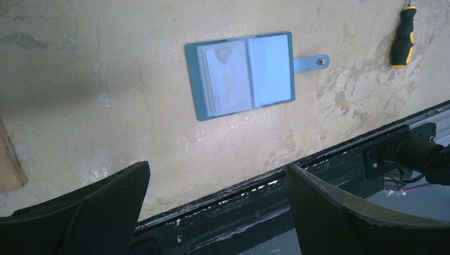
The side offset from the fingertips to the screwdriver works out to 31.6 centimeters right.
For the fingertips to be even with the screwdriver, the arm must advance 29.5 centimeters.
